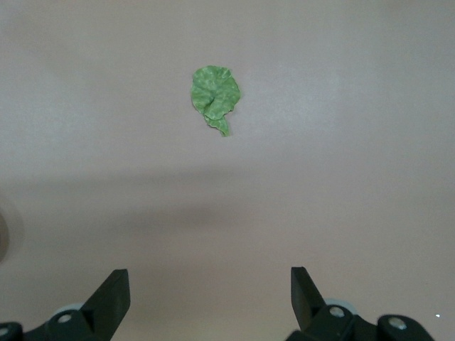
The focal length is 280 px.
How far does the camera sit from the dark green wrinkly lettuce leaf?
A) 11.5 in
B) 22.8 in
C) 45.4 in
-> B
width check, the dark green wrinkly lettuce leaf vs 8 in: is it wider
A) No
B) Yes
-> A
